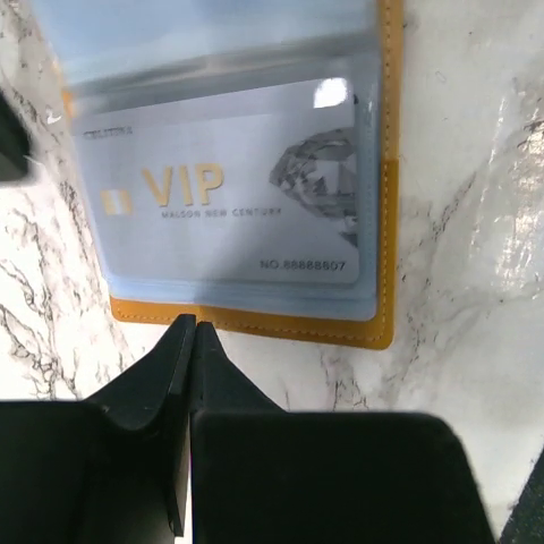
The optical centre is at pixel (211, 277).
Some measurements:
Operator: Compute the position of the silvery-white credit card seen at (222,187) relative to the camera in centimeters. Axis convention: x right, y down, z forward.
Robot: (0.3, -2.5, 12.6)
